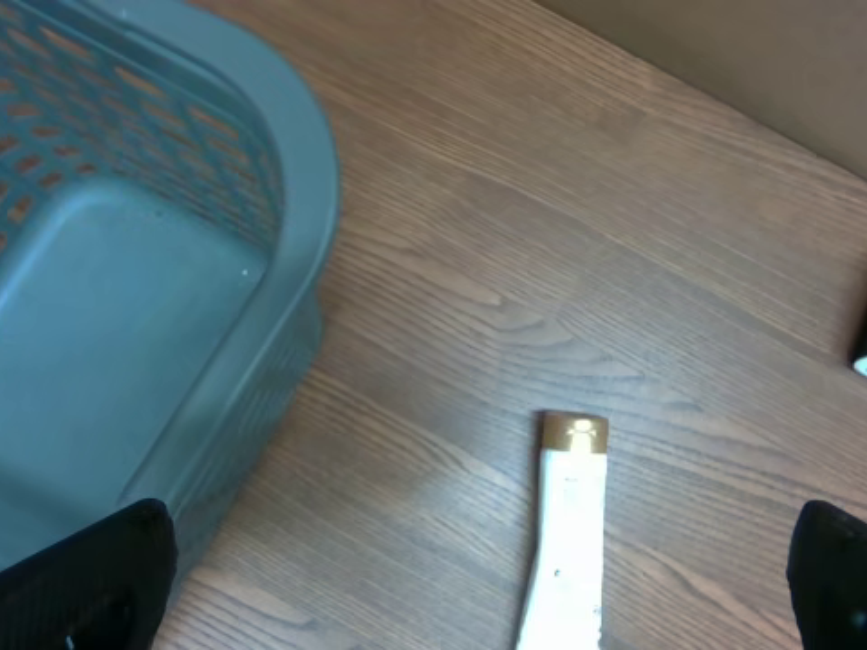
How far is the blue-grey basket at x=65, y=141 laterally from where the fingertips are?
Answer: Something like 279 mm to the left.
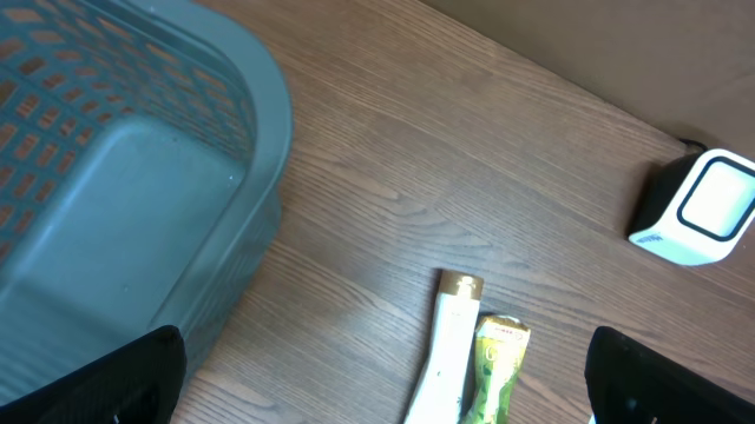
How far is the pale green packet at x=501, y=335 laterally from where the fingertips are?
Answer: Something like 134 mm to the right.
